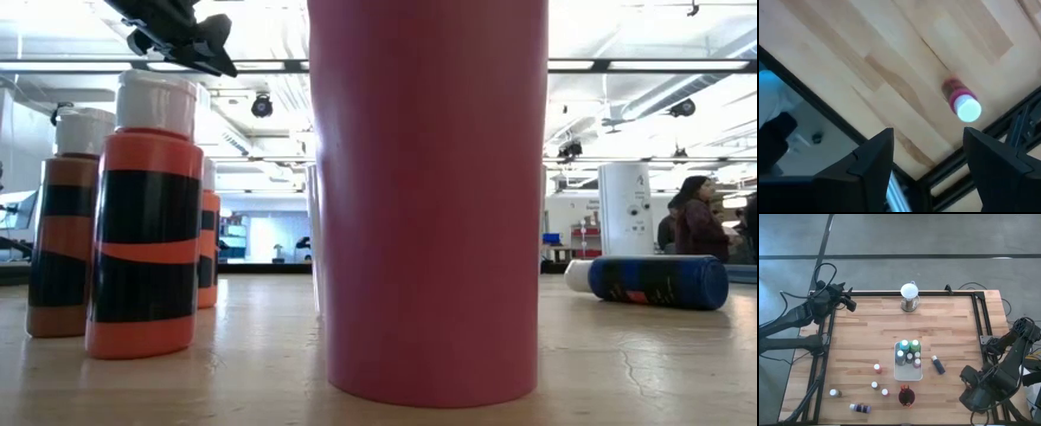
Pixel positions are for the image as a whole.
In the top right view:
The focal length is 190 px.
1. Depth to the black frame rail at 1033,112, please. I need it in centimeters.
26.2 centimeters.
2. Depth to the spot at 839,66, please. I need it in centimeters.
29.9 centimeters.
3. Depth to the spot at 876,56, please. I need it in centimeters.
29.0 centimeters.
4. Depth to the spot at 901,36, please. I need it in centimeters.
27.7 centimeters.
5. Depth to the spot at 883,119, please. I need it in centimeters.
32.4 centimeters.
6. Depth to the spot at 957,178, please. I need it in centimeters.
34.3 centimeters.
